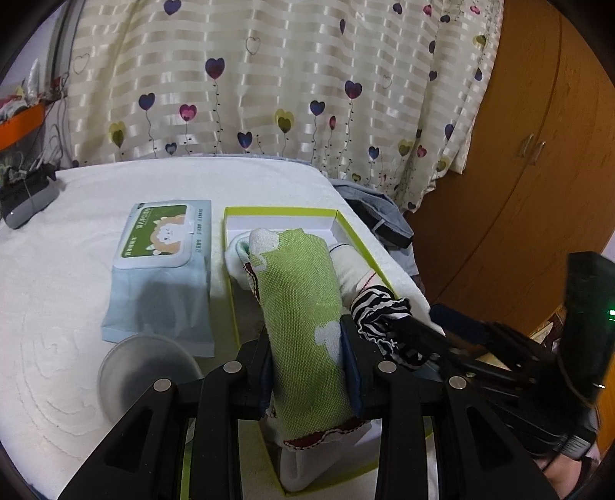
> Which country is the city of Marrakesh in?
Morocco
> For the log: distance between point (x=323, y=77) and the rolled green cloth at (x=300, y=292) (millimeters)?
665
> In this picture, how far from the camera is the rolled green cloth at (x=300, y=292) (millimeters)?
101
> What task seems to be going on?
Moving cloth items in or out of a box
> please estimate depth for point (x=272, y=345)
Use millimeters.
90
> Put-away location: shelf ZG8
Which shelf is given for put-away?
The put-away shelf is ZG8.
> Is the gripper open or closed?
The gripper is closed around something.
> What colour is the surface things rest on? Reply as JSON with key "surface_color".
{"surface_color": "white"}
